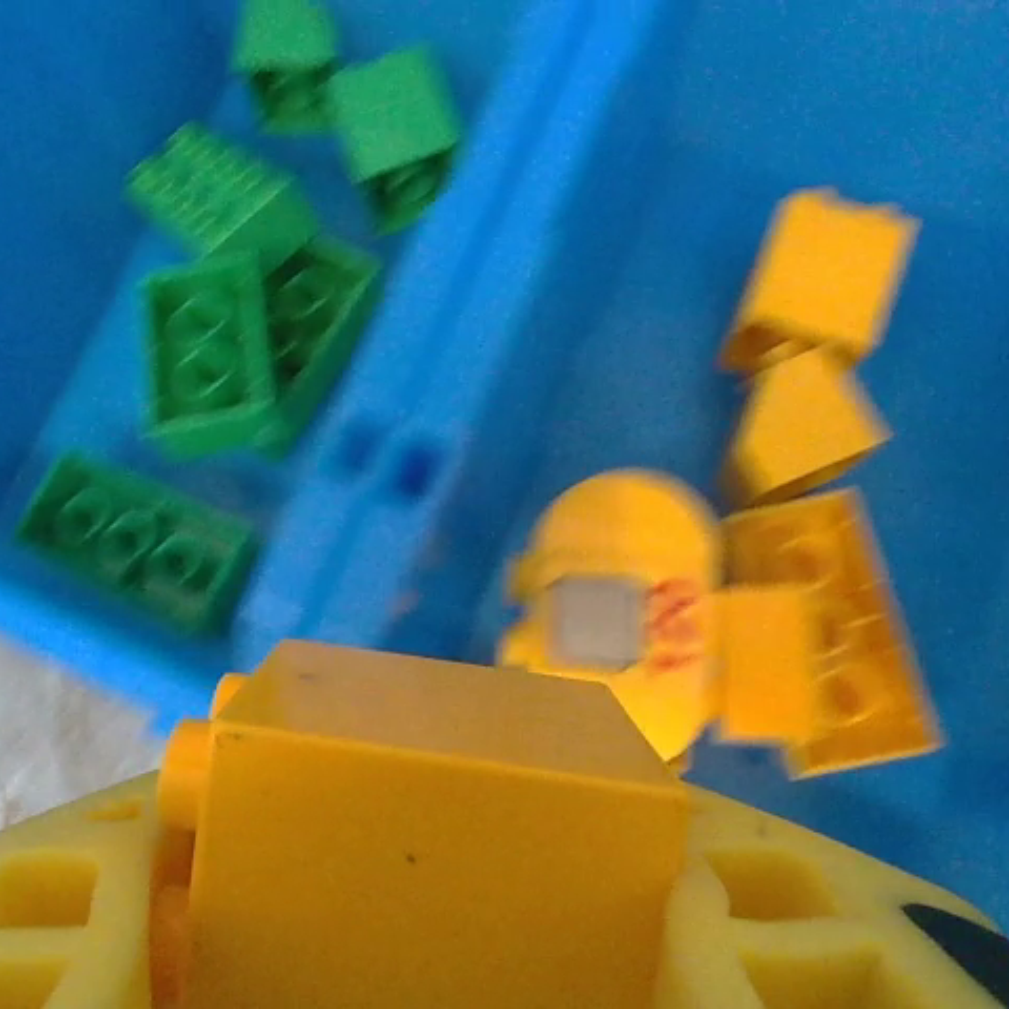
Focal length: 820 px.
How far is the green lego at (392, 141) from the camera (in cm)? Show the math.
Actual span ≈ 3.3 cm
Edges: (348, 156), (456, 122)
Span in pixels = √((456 - 348)² + (156 - 122)²) = 113 px
Distance from the camera = focal length × actual span / span in pixels = 820 × 3.3 / 113 = 23.9 cm
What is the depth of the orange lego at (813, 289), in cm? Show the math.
Actual span ≈ 3.4 cm
Edges: (756, 268), (888, 316)
Span in pixels = √((888 - 756)² + (316 - 268)²) = 140 px
Distance from the camera = focal length × actual span / span in pixels = 820 × 3.4 / 140 = 19.9 cm
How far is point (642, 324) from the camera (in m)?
0.247
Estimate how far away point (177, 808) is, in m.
0.071
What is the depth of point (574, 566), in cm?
17.8
